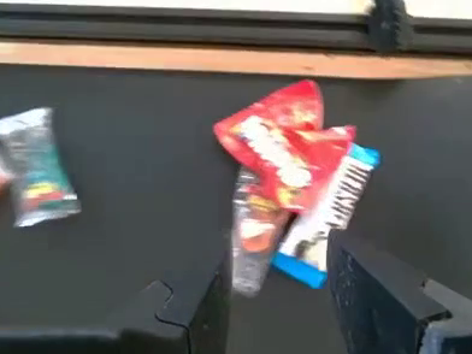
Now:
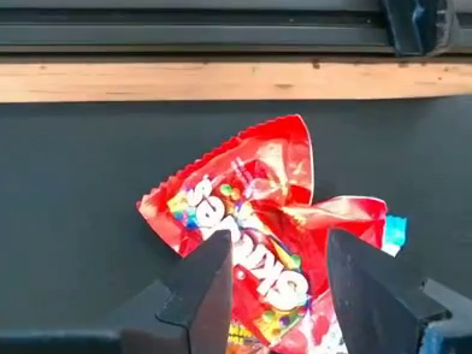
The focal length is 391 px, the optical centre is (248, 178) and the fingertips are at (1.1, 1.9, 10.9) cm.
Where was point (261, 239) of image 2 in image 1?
[283, 147]
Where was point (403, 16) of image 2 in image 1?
[377, 26]
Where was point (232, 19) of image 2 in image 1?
[277, 26]
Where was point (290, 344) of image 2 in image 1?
[297, 207]
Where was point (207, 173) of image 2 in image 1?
[256, 111]
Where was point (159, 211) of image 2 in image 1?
[225, 131]
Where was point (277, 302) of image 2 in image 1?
[289, 182]
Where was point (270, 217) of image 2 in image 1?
[290, 136]
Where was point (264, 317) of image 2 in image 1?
[280, 189]
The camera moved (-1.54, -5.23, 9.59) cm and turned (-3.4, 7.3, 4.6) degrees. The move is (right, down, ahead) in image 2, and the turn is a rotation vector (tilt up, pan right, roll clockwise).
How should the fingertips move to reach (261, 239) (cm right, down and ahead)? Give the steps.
In image 1: (283, 147)
Lens distortion: small
With the camera's turn undone = (283, 147) rotated by (3.4, -7.3, -4.6) degrees = (230, 123)
Disparity in y = 123 − 239 = -116 px
Pixels from centre = 123 − 178 = -55 px
Depth = (focal length × move down − pixels from centre × move ahead) ÷ disparity = (391 × (-5.23) − (-55) × 9.59) ÷ (-116) = (-2044.93 − (-527.45)) ÷ (-116) = -1517.48 ÷ (-116) = 13.1 cm
Right of the camera = (x − centre x) × depth ÷ focal length = (261 − 248) × 13.1 ÷ 391 = 0.4 cm
Down from the camera = (y − centre y) × depth ÷ focal length = (239 − 178) × 13.1 ÷ 391 = 2.0 cm
Offset = (right, down, depth) − fingertips = (0.4, 2.0, 13.1) − (1.1, 1.9, 10.9) = (-0.7, 0.1, 2.2) cm
Between the fingers? no
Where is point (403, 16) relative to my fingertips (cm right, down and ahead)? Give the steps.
In image 1: (377, 26)
Lens distortion: small
With the camera's turn undone = (377, 26) rotated by (3.4, -7.3, -4.6) degrees = (313, -4)
Disparity in x = 313 − 403 = -90 px
Pixels from centre = 313 − 248 = 65 px
Depth = (focal length × move right − pixels from centre × move ahead) ÷ disparity = (391 × (-1.54) − 65 × 9.59) ÷ (-90) = (-602.14 − 623.35) ÷ (-90) = -1225.49 ÷ (-90) = 13.6 cm
Right of the camera = (x − centre x) × depth ÷ focal length = (403 − 248) × 13.6 ÷ 391 = 5.4 cm
Down from the camera = (y − centre y) × depth ÷ focal length = (16 − 178) × 13.6 ÷ 391 = -5.6 cm
Offset = (right, down, depth) − fingertips = (5.4, -5.6, 13.6) − (1.1, 1.9, 10.9) = (4.3, -7.5, 2.7) cm
Between the fingers? no
